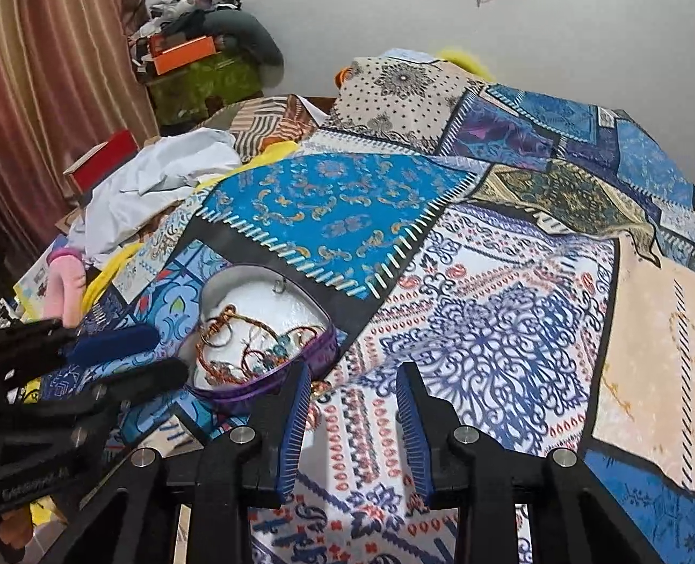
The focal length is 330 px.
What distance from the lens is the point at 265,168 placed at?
0.336 meters

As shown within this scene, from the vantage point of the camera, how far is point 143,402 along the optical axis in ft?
0.398

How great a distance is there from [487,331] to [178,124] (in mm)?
1747

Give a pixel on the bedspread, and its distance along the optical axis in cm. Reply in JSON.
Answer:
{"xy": [493, 312], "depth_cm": 18.6}

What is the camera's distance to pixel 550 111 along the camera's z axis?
1.769 ft

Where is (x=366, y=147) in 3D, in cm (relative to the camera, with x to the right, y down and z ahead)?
(3.1, -22.0, 51.3)

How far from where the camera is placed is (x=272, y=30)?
1.275 m

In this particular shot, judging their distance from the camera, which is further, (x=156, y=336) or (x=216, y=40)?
(x=216, y=40)

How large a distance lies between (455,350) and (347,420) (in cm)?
6.7

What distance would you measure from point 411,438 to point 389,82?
594 millimetres

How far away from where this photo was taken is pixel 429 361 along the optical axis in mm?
165

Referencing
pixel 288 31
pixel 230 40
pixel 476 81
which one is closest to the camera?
pixel 476 81

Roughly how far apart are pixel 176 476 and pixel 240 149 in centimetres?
96.3

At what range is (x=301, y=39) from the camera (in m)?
1.277

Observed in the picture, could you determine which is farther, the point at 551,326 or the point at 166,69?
the point at 166,69

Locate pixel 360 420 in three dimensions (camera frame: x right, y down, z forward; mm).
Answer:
(6, 65, 148)

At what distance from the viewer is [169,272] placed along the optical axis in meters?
0.270

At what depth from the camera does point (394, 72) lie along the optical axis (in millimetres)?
518
